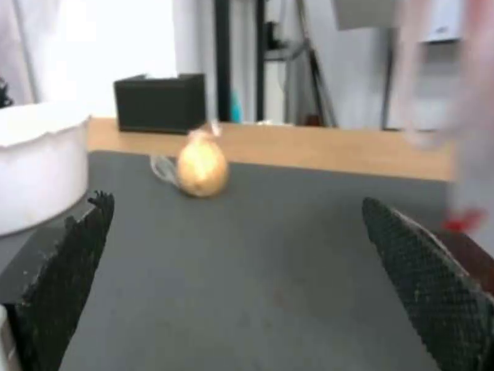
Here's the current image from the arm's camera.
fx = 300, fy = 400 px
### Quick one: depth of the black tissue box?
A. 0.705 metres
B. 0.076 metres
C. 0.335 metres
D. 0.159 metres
A. 0.705 metres

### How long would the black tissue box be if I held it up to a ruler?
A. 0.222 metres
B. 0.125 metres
A. 0.222 metres

